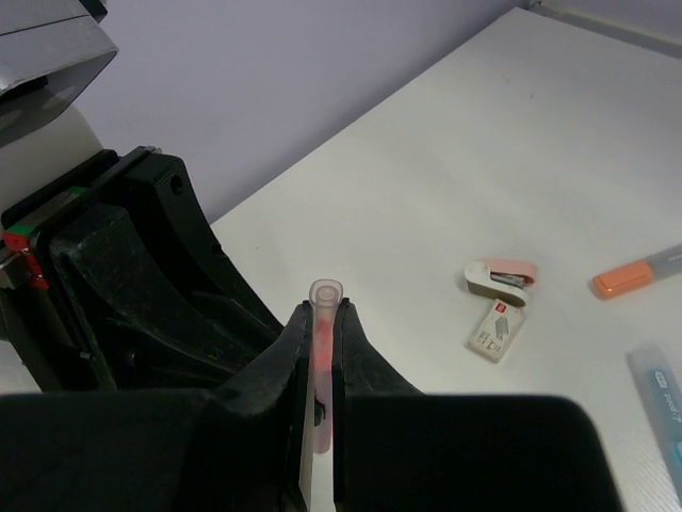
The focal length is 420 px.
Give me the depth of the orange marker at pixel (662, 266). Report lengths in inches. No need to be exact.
15 inches

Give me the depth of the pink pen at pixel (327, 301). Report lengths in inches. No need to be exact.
6 inches

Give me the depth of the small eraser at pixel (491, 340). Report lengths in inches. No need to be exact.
15 inches

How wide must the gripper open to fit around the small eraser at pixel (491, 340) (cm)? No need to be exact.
3 centimeters

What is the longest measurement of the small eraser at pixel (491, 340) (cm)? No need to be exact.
6 centimeters

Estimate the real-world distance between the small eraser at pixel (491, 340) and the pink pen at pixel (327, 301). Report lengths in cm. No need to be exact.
29 centimeters

